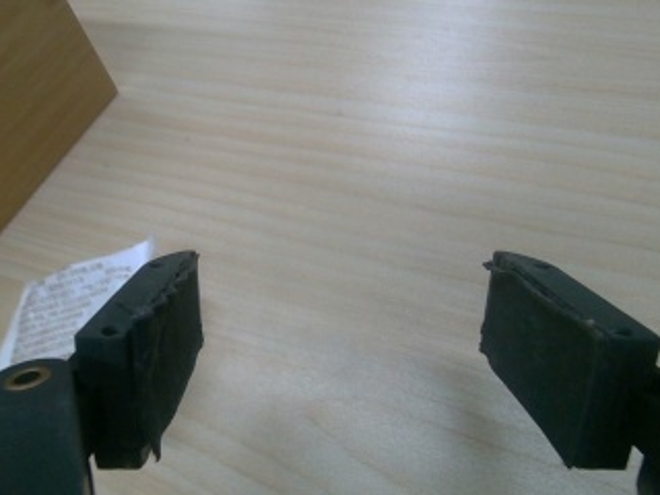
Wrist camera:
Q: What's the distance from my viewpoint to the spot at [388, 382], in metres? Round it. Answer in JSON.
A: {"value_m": 0.13}
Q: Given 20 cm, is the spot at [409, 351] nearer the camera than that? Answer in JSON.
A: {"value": true}
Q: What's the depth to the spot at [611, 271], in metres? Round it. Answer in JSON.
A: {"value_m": 0.14}
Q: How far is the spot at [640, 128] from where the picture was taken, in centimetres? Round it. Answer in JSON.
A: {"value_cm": 18}
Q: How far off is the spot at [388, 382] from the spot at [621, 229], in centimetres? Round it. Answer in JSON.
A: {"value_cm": 9}
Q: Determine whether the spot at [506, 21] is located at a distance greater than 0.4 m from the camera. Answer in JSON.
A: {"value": false}
